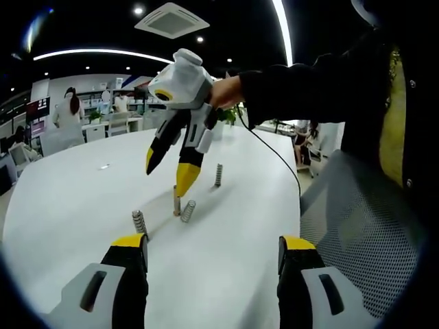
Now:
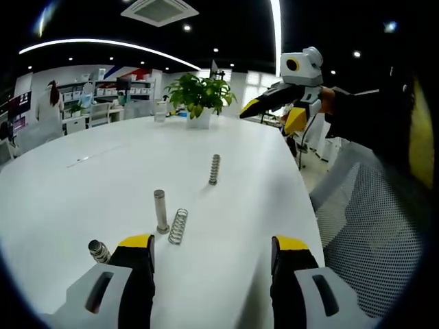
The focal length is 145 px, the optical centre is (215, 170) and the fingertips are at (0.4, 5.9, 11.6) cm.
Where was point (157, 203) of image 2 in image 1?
[174, 192]
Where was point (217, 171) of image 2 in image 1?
[220, 176]
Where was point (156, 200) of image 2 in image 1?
[174, 191]
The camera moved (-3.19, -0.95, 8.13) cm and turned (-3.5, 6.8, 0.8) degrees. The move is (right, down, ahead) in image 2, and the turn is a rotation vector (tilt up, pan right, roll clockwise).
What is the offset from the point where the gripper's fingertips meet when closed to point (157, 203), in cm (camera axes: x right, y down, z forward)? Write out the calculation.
In image 1: (174, 192)
Lens distortion: small
Without the rotation = (174, 192) rotated by (3.5, -6.8, -0.8) degrees = (155, 184)
Parallax in y = 184 - 203 = -19 px
Pixels from centre = 184 - 170 = 14 px
Depth = (focal length · move down - pixels from centre · move ahead) / parallax = (145 · (-0.95) - 14 · 8.13) / (-19) = (-137.75 - 113.82) / (-19) = -251.57 / (-19) = 13.2 cm
Right of the camera ≈ -5.7 cm
Down from the camera ≈ 3.2 cm
Offset = (right, down, depth) - fingertips = (-5.7, 3.2, 13.2) - (0.4, 5.9, 11.6) = (-6.1, -2.7, 1.6) cm
Between the fingers? no
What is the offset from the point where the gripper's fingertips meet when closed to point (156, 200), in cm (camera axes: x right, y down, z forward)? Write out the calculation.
In image 1: (174, 191)
Lens distortion: small
Without the rotation = (174, 191) rotated by (3.5, -6.8, -0.8) degrees = (155, 183)
Parallax in y = 183 - 200 = -17 px
Pixels from centre = 183 - 170 = 13 px
Depth = (focal length · move down - pixels from centre · move ahead) / parallax = (145 · (-0.95) - 13 · 8.13) / (-17) = (-137.75 - 105.69) / (-17) = -243.44 / (-17) = 14.3 cm
Right of the camera ≈ -6.3 cm
Down from the camera ≈ 3.2 cm
Offset = (right, down, depth) - fingertips = (-6.3, 3.2, 14.3) - (0.4, 5.9, 11.6) = (-6.7, -2.7, 2.7) cm
Between the fingers? no
